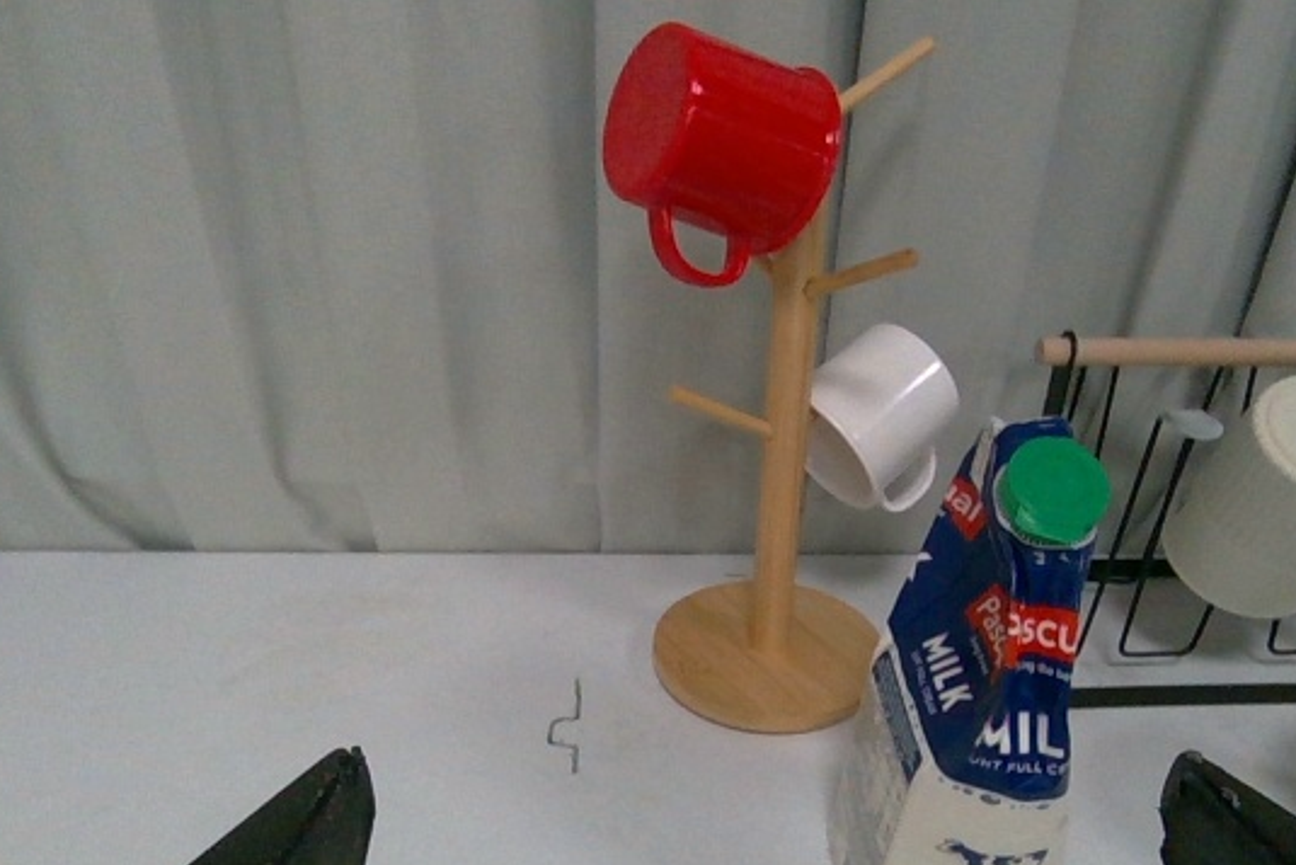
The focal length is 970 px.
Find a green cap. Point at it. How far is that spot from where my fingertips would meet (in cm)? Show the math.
Where the fingertips would meet: at (745, 760), depth ≈ 10.2 cm
Green cap: at (1052, 490), depth ≈ 26.7 cm
Ahead = object depth - fingertip depth = 26.7 - 10.2 = 16.5 cm
Right of the fingertips ≈ 10.0 cm
Down from the fingertips ≈ -3.9 cm
Total distance = √(ahead² + right² + down²) = √(16.5² + 10.0² + (-3.9)²) = 19.7 cm
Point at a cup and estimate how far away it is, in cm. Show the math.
Pixel: (885, 396)
Edges: (849, 502), (906, 330)
Size in the image = √((906 - 849)² + (502 - 330)²) = 181 px
Real size ≈ 8.8 cm
Depth = focal length × real size / size in the image = 970 × 8.8 / 181 = 47.2 cm
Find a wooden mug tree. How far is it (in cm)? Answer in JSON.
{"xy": [766, 655], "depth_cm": 51.0}
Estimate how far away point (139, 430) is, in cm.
55.0
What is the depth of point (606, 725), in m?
0.484
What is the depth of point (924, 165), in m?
0.462
